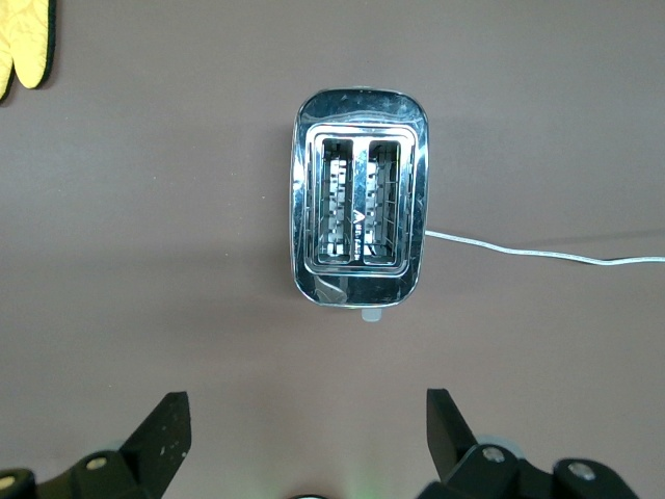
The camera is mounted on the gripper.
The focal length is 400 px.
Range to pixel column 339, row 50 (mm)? ~593mm
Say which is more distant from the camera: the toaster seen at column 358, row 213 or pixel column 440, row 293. Pixel column 440, row 293
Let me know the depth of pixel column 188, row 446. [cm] ~15cm
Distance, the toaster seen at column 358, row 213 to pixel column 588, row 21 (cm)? ~48cm
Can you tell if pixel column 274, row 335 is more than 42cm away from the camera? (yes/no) Yes
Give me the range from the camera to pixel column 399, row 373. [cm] ~67cm
